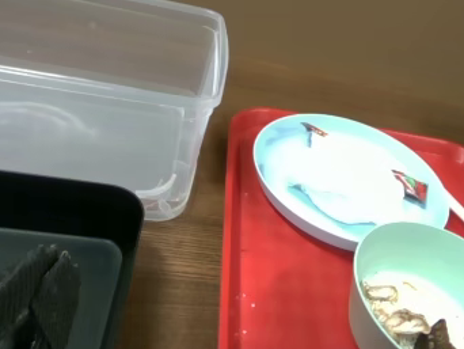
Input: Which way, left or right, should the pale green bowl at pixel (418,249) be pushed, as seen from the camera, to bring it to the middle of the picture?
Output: left
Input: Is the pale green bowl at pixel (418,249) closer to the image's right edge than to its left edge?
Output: yes
